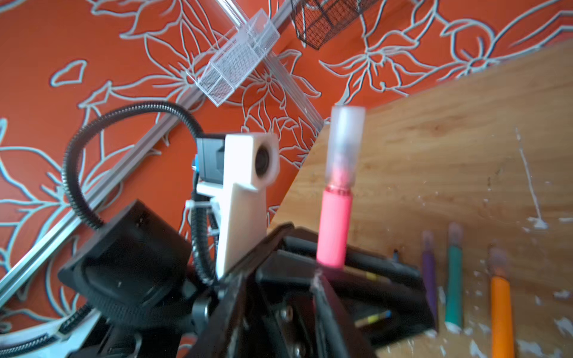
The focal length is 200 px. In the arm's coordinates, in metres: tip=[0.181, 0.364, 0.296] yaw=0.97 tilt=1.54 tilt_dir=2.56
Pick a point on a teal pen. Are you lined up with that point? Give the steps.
Teal pen: at (453, 285)
Going straight down, the gripper lands: below the image
Gap right in the image ≈ 0.058 m
Gap up in the image ≈ 0.098 m
Image right, in the arm's axes = (cos(yaw), sin(yaw)) = (cos(0.97), sin(0.97)) = (0.565, 0.825)
Image up, in the arm's axes = (-sin(yaw), cos(yaw)) = (-0.825, 0.565)
Move = gap right · image right + gap up · image up = 0.058 · (0.565, 0.825) + 0.098 · (-0.825, 0.565) = (-0.048, 0.103) m
Target = tip + move = (0.181, 0.364) + (-0.048, 0.103) = (0.133, 0.467) m
Length of the move = √((-0.048)² + 0.103²) = 0.114 m
Lined up (within 0.02 m)? 0.114 ≥ 0.02, so no
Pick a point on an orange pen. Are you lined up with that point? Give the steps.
Orange pen: at (500, 309)
Going straight down, the gripper lands: below the image
Gap right in the image ≈ 0.081 m
Gap up in the image ≈ 0.063 m
Image right, in the arm's axes = (cos(yaw), sin(yaw)) = (cos(0.97), sin(0.97)) = (0.565, 0.825)
Image up, in the arm's axes = (-sin(yaw), cos(yaw)) = (-0.825, 0.565)
Move = gap right · image right + gap up · image up = 0.081 · (0.565, 0.825) + 0.063 · (-0.825, 0.565) = (-0.006, 0.102) m
Target = tip + move = (0.181, 0.364) + (-0.006, 0.102) = (0.175, 0.466) m
Length of the move = √((-0.006)² + 0.102²) = 0.102 m
Lined up (within 0.02 m)? 0.102 ≥ 0.02, so no
